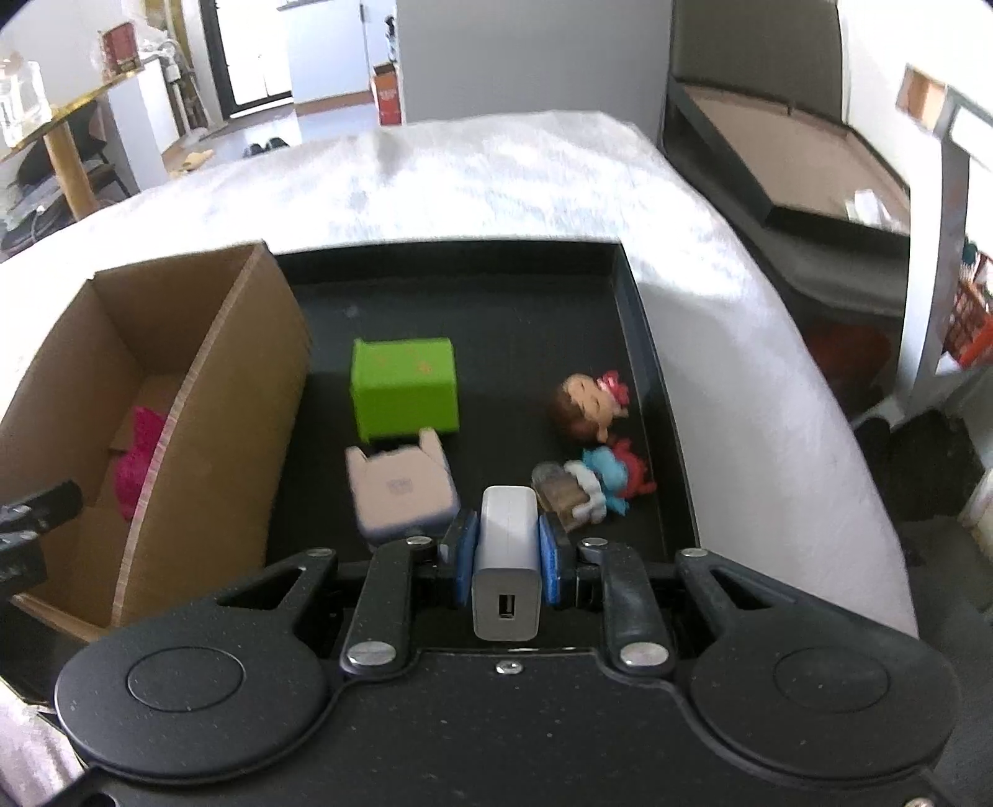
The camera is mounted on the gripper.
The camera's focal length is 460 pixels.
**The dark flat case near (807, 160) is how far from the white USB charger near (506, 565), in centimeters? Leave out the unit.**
66.0

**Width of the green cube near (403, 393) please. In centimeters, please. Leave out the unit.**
4.6

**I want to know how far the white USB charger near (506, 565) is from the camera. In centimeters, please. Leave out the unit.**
10.7

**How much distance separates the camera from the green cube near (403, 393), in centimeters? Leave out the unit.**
19.2

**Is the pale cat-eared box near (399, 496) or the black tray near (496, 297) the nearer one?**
pale cat-eared box

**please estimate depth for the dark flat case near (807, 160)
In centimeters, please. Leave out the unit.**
46.4

